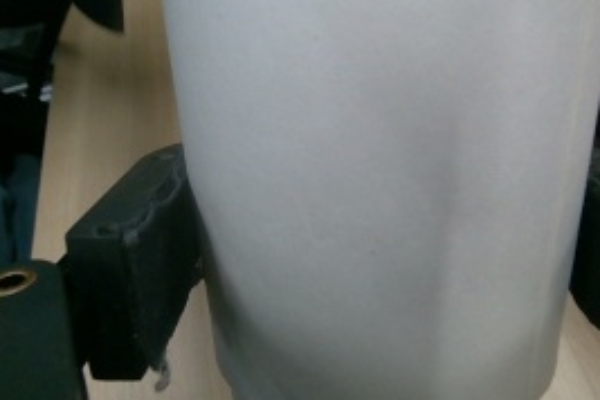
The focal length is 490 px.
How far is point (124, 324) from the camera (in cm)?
6.7
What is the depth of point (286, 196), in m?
0.063
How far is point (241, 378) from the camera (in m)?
0.081
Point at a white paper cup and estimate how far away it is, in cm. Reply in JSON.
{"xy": [376, 135], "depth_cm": 5.7}
